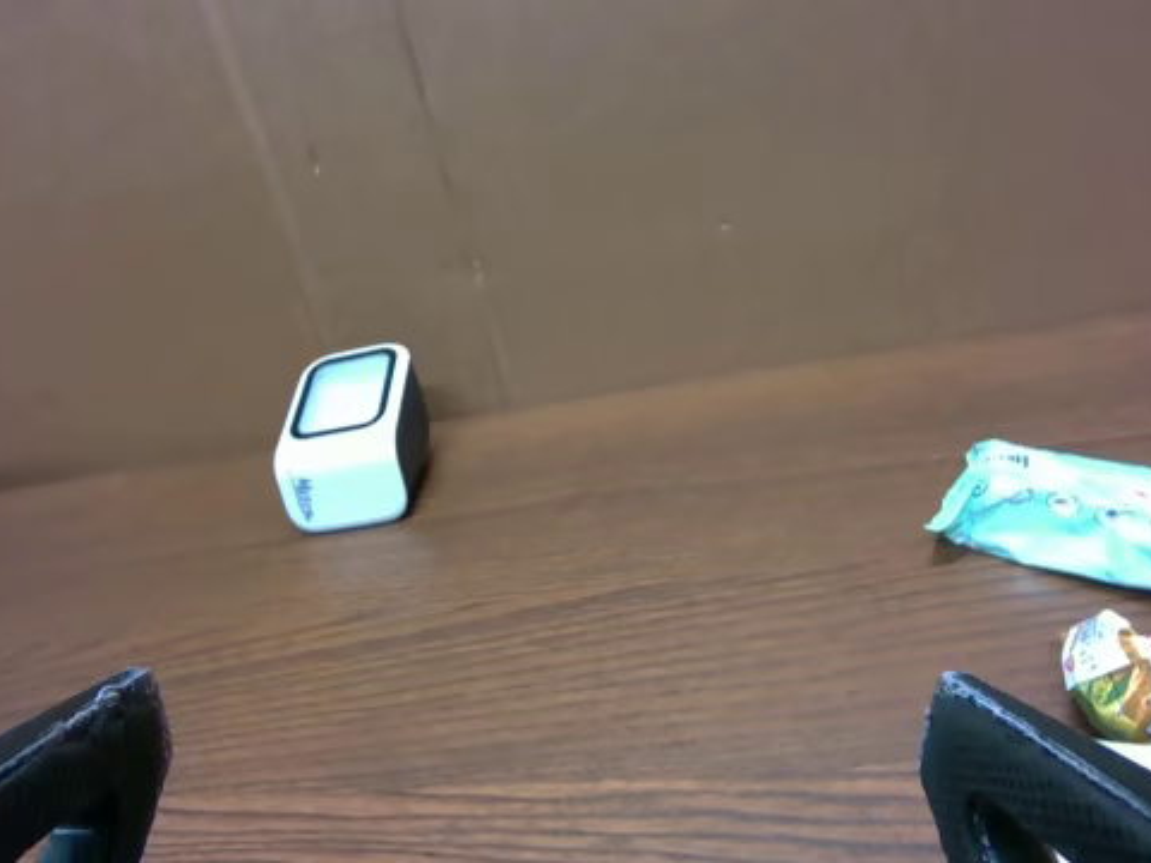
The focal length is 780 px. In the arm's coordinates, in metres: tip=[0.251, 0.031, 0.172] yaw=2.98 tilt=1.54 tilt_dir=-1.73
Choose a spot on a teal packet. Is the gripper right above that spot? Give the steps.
Teal packet: pixel (1133, 526)
Where the gripper would land: below the picture
Gap right in the picture ≈ 0.213 m
Gap up in the picture ≈ 0.199 m
Picture right, in the arm's axes = (cos(yaw), sin(yaw)) = (cos(2.98), sin(2.98)) = (-0.987, 0.161)
Picture up, in the arm's axes = (-sin(yaw), cos(yaw)) = (-0.161, -0.987)
Move = gap right · picture right + gap up · picture up = 0.213 · (-0.987, 0.161) + 0.199 · (-0.161, -0.987) = (-0.242, -0.162) m
Target = tip + move = (0.251, 0.031) + (-0.242, -0.162) = (0.009, -0.131) m
Distance to move = √((-0.242)² + (-0.162)²) = 0.291 m
Lined up (within 0.02 m)? 0.291 ≥ 0.02, so no
